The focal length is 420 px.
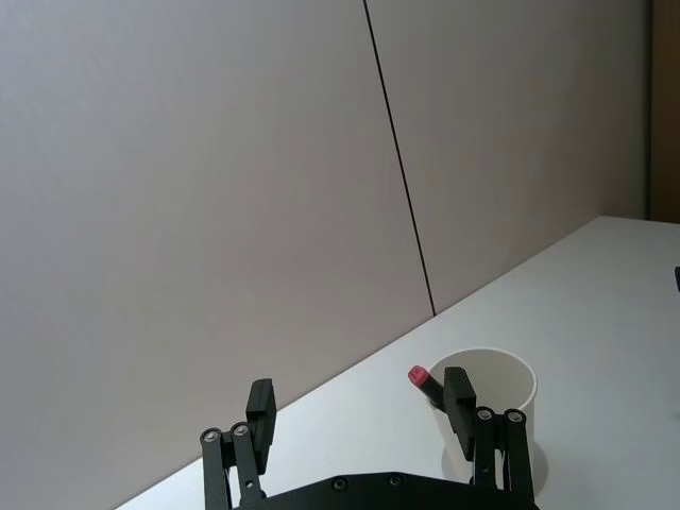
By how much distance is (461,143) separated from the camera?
25.59 inches

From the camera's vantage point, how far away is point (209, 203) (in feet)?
1.59

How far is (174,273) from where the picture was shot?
483mm

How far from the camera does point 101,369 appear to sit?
467 mm

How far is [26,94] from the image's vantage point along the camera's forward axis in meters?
0.38

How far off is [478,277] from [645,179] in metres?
0.53

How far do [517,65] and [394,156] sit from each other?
27.6 cm

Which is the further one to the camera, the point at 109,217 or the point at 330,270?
the point at 330,270

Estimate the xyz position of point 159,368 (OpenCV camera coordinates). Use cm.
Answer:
(-21.6, 13.4, 50.1)

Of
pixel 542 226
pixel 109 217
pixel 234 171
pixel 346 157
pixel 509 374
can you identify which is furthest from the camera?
pixel 542 226

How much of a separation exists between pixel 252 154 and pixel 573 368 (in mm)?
460

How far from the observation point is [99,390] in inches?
18.58

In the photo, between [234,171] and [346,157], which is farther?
[346,157]

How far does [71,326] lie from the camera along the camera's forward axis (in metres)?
0.44

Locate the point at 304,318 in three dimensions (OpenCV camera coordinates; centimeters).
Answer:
(-4.9, 8.6, 58.6)

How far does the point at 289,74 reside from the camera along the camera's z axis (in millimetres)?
494

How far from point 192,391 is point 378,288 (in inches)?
11.67

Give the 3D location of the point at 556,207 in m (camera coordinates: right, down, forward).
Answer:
(0.418, -0.095, 0.802)

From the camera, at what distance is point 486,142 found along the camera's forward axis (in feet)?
2.21

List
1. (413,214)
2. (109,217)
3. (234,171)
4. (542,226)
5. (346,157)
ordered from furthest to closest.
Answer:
(542,226) → (413,214) → (346,157) → (234,171) → (109,217)

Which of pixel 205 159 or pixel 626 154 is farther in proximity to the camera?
pixel 626 154

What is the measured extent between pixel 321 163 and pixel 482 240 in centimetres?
34.2

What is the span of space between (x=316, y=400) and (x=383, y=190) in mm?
303
